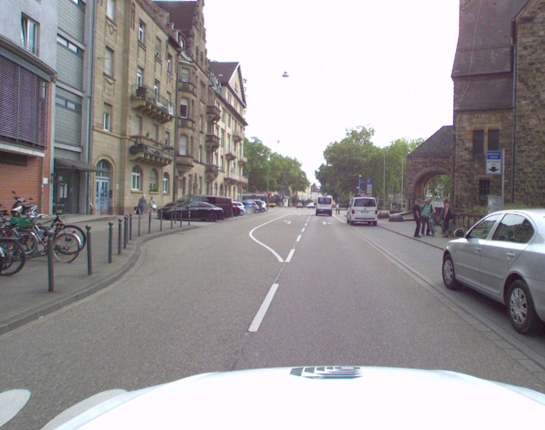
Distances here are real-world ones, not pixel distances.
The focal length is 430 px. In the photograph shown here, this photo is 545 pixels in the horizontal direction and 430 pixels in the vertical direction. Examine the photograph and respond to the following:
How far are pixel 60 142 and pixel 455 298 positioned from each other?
78.0 feet

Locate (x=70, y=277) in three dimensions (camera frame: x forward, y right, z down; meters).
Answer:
(8.15, -3.54, 1.09)

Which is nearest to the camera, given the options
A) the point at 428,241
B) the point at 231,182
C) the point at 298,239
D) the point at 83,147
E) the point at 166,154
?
the point at 428,241

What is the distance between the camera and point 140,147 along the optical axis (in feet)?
104

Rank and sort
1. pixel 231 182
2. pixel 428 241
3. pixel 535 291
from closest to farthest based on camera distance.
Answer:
1. pixel 535 291
2. pixel 428 241
3. pixel 231 182

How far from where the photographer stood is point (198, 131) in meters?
50.1

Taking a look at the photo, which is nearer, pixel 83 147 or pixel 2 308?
pixel 2 308

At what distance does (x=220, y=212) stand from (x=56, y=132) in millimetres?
11647

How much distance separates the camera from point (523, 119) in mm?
19836

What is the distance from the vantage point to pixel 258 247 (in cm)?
1443

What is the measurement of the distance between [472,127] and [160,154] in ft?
76.1

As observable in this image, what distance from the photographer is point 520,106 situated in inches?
783

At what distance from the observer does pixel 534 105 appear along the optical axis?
19.6 metres

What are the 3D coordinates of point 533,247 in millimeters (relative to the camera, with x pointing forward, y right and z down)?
(4521, 2925, 361)

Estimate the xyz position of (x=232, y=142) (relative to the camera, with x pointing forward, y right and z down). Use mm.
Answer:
(70028, -6020, -11573)

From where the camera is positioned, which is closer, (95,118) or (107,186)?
(95,118)

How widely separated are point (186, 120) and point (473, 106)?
1113 inches

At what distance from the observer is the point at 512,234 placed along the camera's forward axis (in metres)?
5.17

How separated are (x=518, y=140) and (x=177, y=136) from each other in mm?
31276

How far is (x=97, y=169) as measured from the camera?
85.3 feet

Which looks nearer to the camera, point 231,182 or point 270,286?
point 270,286

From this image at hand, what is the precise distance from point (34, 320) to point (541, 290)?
6052 mm

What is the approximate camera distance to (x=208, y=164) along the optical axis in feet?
179
